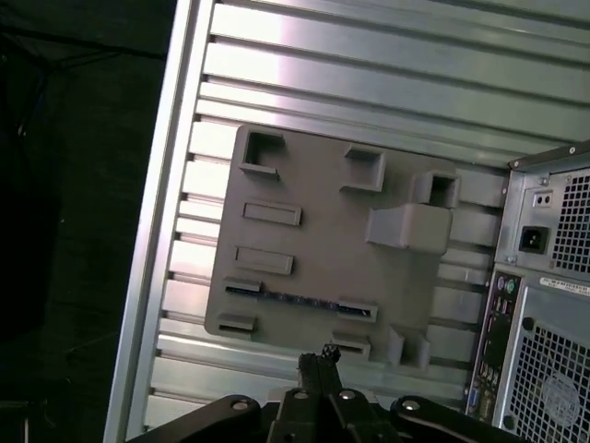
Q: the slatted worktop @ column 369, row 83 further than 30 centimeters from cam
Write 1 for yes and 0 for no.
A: 1
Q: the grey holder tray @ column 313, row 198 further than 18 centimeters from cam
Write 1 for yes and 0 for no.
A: 1
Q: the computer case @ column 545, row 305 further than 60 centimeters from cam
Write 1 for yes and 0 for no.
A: 0
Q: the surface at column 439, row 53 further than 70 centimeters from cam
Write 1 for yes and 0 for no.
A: 0
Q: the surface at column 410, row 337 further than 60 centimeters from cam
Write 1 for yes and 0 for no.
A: 0
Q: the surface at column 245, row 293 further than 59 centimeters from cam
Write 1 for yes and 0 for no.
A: 0
